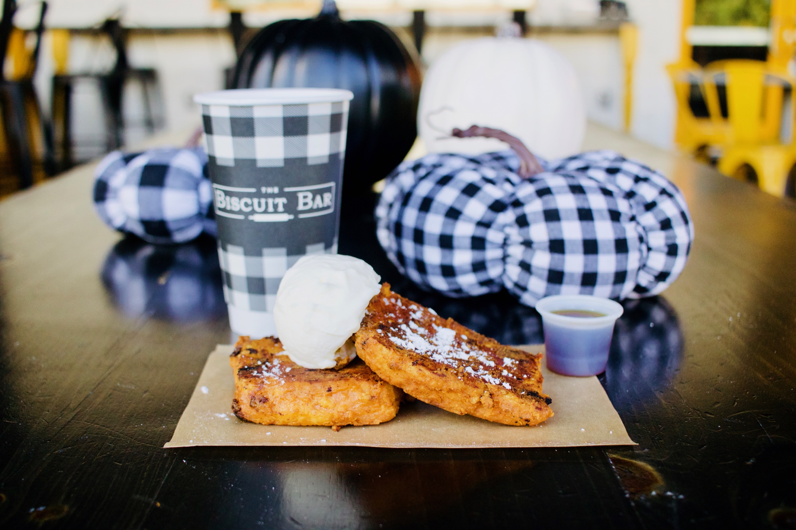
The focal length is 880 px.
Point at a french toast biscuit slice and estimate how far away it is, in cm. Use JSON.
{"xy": [451, 362], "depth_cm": 45.8}
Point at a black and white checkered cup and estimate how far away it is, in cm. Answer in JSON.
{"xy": [272, 188], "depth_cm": 52.1}
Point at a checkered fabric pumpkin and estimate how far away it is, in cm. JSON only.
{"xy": [533, 225], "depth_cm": 58.1}
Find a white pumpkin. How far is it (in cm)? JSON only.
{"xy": [503, 97], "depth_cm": 79.9}
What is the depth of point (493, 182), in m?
0.607
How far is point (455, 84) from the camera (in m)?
0.804
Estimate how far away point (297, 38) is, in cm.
80.2
